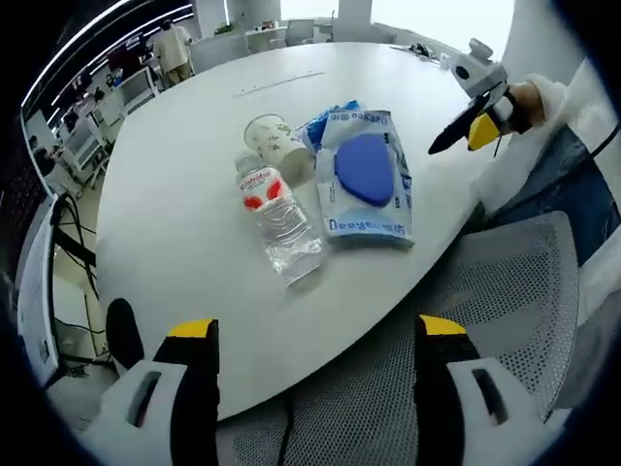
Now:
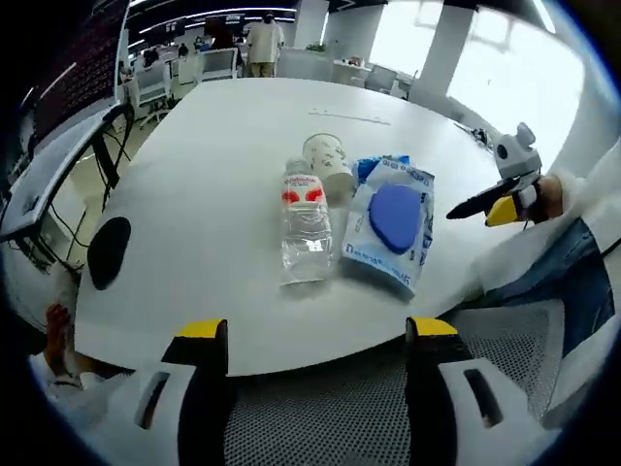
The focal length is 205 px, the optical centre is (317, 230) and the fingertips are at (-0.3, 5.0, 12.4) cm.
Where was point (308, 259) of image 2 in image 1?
[297, 256]
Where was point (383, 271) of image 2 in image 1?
[374, 233]
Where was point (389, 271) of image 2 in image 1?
[380, 230]
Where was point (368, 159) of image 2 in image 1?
[315, 121]
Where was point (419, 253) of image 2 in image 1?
[404, 197]
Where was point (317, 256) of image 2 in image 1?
[305, 249]
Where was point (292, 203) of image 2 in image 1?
[256, 209]
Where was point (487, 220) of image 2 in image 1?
[469, 145]
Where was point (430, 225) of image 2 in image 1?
[404, 163]
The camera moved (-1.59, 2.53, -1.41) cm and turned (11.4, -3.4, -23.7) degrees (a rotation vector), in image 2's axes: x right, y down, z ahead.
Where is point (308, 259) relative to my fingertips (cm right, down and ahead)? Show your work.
Match in image 1: (297, 256)
Lens distortion: small
Corrected for the turn = (297, 256) rotated by (-11.4, 3.4, 23.7) degrees = (291, 289)
Shift in y = 289 - 259 = 30 px
Pixels from centre = 289 - 230 = 59 px
Depth = (focal length * move down - pixels from centre * move ahead) / shift = (205 * 2.53 - 59 * (-1.41)) / 30 = (518.65 - (-83.19)) / 30 = 601.84 / 30 = 20.1 cm
Right of the camera = (x - centre x) * depth / focal length = (308 - 317) * 20.1 / 205 = -0.9 cm
Down from the camera = (y - centre y) * depth / focal length = (259 - 230) * 20.1 / 205 = 2.8 cm
Offset = (right, down, depth) - fingertips = (-0.9, 2.8, 20.1) - (-0.3, 5.0, 12.4) = (-0.6, -2.2, 7.7) cm
Between the fingers? no
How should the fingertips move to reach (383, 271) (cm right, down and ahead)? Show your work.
Match in image 1: (374, 233)
Lens distortion: small
Corrected for the turn = (374, 233) rotated by (-11.4, 3.4, 23.7) degrees = (374, 301)
Shift in y = 301 - 271 = 30 px
Pixels from centre = 301 - 230 = 71 px
Depth = (focal length * move down - pixels from centre * move ahead) / shift = (205 * 2.53 - 71 * (-1.41)) / 30 = (518.65 - (-100.11)) / 30 = 618.76 / 30 = 20.6 cm
Right of the camera ≈ 7.1 cm
Down from the camera ≈ 4.3 cm
Offset = (right, down, depth) - fingertips = (7.1, 4.3, 20.6) - (-0.3, 5.0, 12.4) = (7.4, -0.7, 8.2) cm
Between the fingers? no
